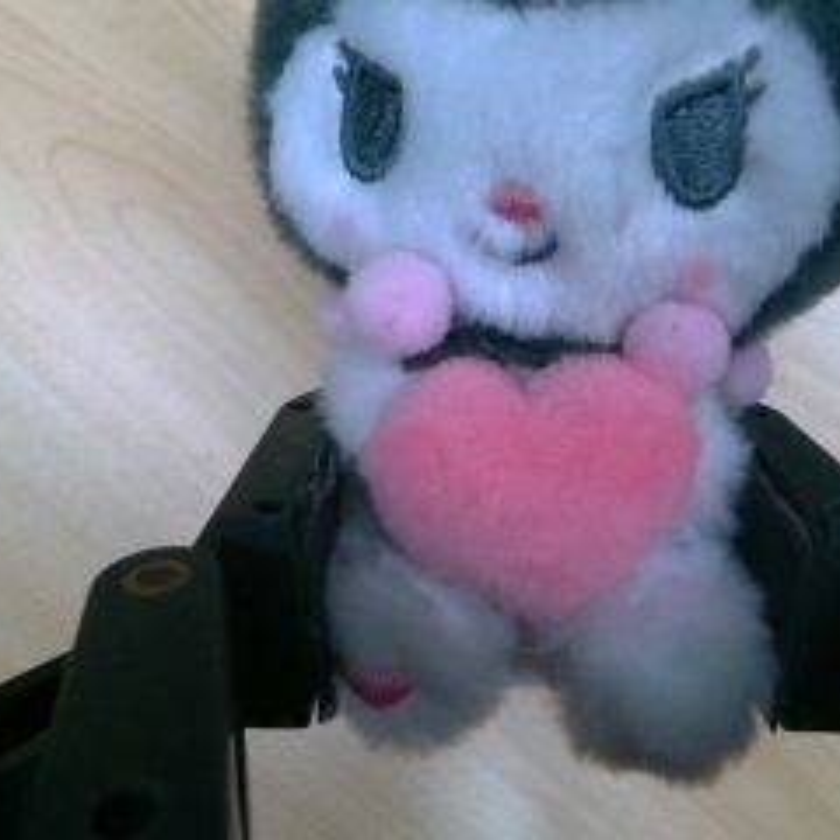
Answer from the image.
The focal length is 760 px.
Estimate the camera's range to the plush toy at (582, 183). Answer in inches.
2.4 in
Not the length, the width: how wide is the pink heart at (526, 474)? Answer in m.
0.025 m
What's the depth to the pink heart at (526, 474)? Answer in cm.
6.0 cm
